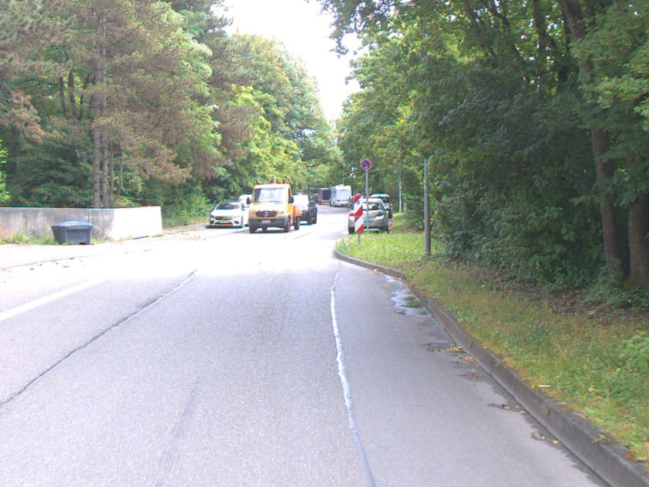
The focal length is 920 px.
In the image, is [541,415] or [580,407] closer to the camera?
[580,407]

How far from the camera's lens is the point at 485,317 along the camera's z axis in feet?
34.7

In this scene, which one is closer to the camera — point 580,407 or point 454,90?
point 580,407

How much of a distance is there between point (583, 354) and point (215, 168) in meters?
45.9

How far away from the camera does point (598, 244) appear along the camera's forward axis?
12133 mm

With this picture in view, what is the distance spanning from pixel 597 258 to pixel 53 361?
7139 mm

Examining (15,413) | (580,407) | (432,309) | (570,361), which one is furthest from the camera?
(432,309)

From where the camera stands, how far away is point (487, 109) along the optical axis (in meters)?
11.9

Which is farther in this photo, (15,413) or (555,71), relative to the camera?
(555,71)

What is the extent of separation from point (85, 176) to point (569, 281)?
31.4 m

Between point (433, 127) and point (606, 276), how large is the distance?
3.89 metres

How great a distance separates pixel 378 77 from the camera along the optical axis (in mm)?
35409

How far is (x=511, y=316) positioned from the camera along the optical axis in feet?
33.7

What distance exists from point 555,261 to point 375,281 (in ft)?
17.0

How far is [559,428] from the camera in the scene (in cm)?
632

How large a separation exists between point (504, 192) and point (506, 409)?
7396mm

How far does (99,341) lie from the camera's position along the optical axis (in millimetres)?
10070

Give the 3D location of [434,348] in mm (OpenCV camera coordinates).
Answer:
(1188, 1084, 10129)

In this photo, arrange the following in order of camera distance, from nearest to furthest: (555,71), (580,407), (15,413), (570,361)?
(580,407), (15,413), (570,361), (555,71)

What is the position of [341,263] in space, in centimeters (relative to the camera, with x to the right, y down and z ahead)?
(42, 46, 2252)

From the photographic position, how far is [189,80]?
121 ft

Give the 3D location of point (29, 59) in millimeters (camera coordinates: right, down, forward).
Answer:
(-11335, -6732, 34800)

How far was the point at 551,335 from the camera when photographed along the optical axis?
28.3 feet
